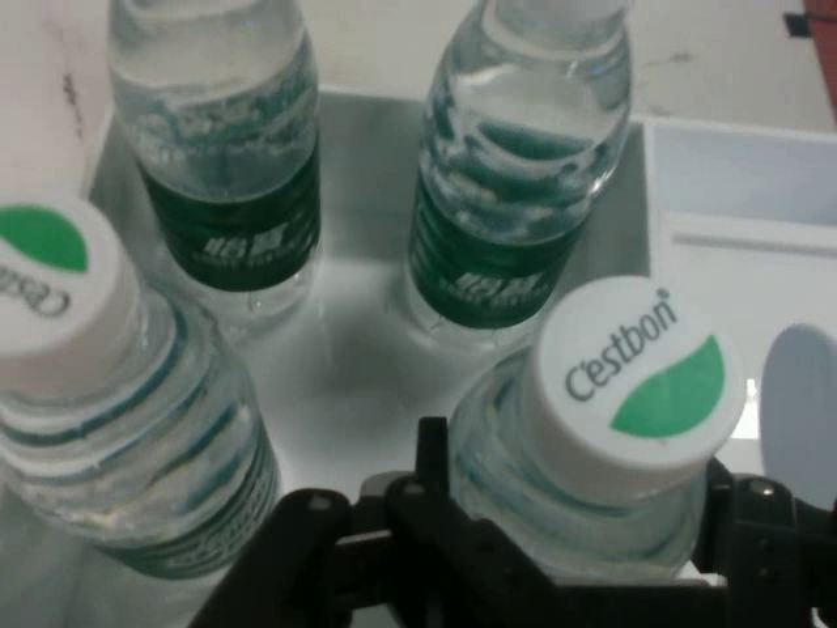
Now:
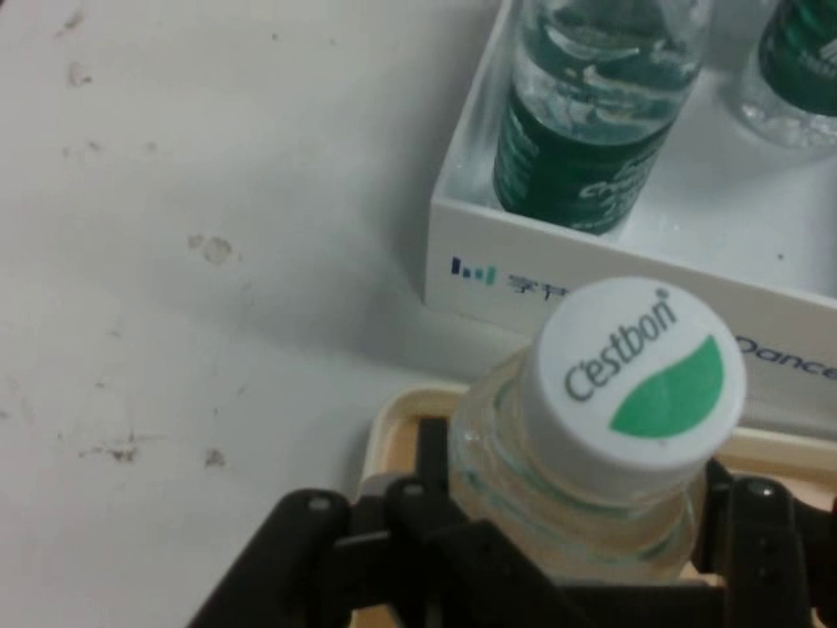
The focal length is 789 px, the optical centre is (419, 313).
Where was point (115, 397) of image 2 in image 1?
out of view
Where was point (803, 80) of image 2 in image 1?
[453, 303]
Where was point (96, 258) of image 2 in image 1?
out of view
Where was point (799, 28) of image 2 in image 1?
[430, 256]
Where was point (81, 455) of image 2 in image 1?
out of view
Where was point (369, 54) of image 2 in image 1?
out of view
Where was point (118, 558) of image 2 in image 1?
out of view
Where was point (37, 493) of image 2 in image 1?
out of view
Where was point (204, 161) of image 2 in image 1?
out of view
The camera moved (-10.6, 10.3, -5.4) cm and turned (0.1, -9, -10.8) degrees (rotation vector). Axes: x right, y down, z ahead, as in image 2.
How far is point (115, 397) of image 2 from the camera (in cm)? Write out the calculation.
Same point in image 1: out of view, so can't triangulate
Depth ≈ 32.8 cm
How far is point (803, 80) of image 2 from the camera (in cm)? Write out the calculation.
Same point in image 1: (453, 303)
Lens distortion: small
Corrected for the turn = (453, 303) rotated by (-0.1, 9, 10.8) degrees = (579, 323)
Disparity in y = 323 - 80 = 243 px
Pixels from centre = 323 - 313 = 10 px
Depth = (focal length · move down - pixels from centre · move ahead) / disparity = (789 · 10.3 - 10 · (-5.4)) / 243 = (8126.7 - (-54)) / 243 = 8180.7 / 243 = 33.7 cm
